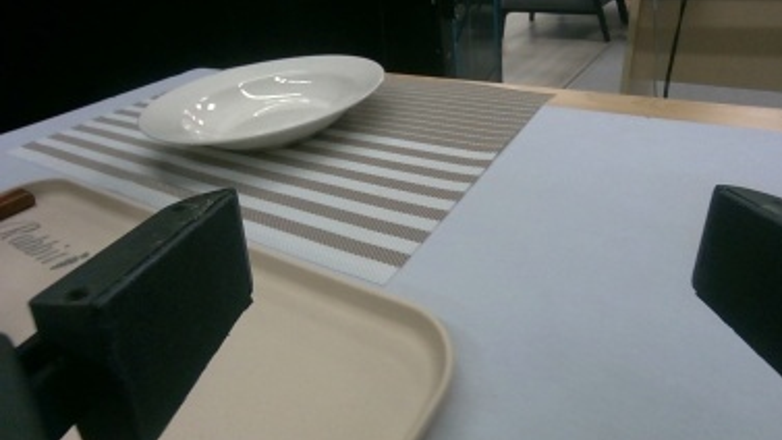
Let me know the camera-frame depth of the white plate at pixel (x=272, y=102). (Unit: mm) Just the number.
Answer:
458
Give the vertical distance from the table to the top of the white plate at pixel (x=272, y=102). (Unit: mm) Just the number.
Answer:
34
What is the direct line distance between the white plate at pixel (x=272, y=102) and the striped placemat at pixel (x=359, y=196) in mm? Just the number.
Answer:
215
